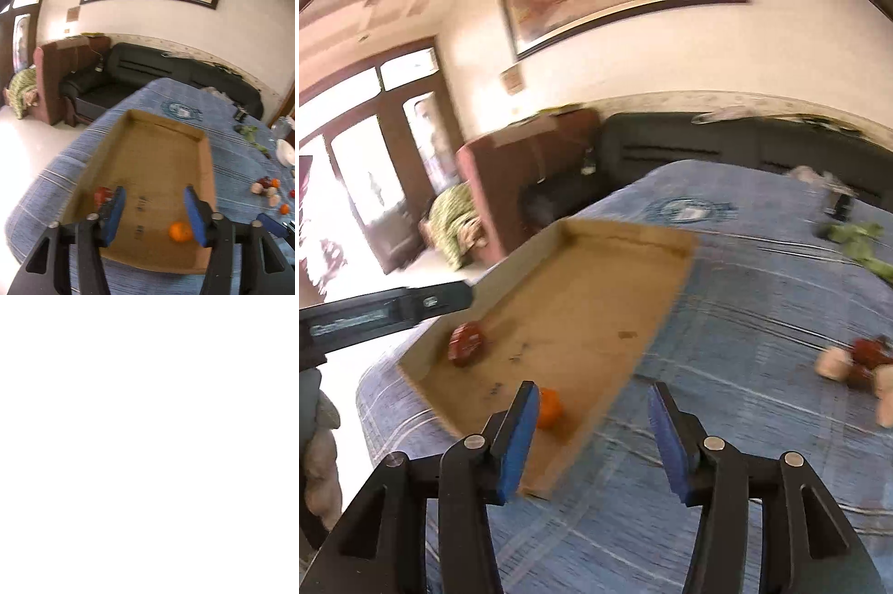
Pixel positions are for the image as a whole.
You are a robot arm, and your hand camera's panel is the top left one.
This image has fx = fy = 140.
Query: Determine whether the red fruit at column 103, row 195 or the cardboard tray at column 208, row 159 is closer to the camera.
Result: red fruit
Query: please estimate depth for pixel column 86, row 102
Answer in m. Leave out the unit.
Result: 1.074
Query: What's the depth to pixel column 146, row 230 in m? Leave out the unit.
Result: 0.175
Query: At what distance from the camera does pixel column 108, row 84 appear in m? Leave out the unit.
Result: 1.357
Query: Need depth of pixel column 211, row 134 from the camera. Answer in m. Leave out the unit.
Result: 0.384
